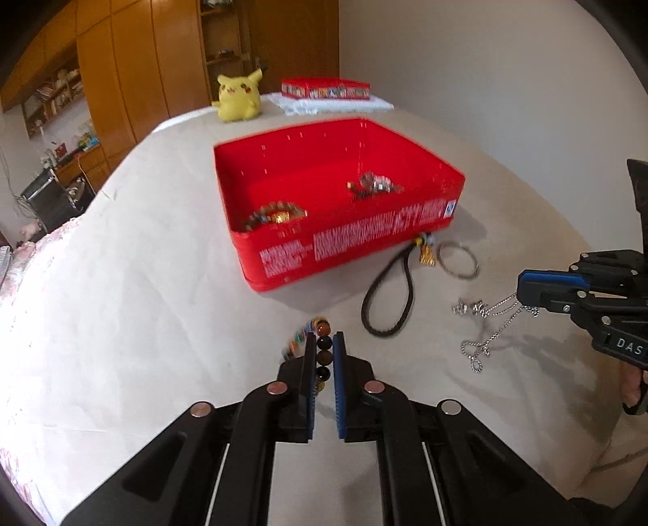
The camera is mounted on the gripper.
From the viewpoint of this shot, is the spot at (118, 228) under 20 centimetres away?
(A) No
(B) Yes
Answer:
A
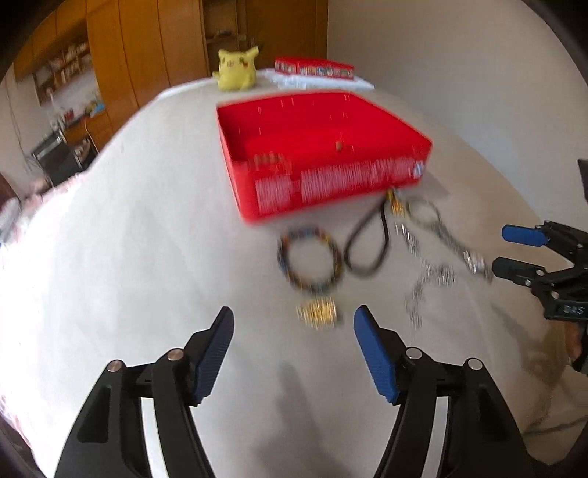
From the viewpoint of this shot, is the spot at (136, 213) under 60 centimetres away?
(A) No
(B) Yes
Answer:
B
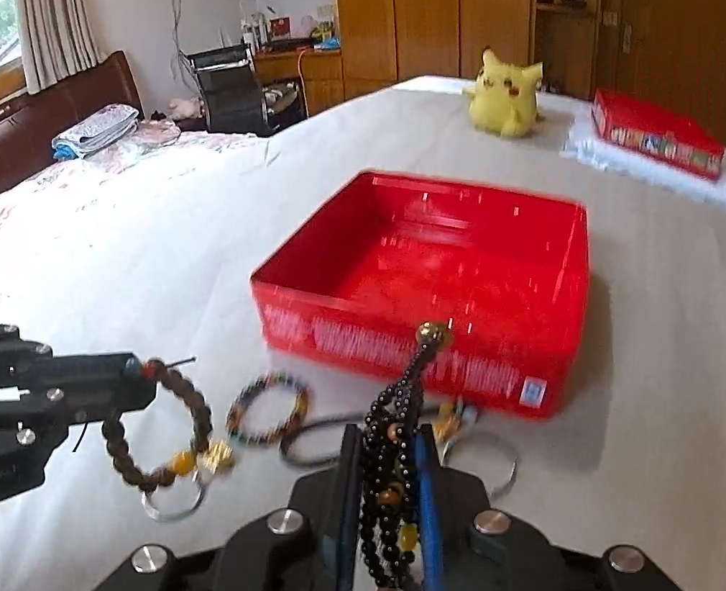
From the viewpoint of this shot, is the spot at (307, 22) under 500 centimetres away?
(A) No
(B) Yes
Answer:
B
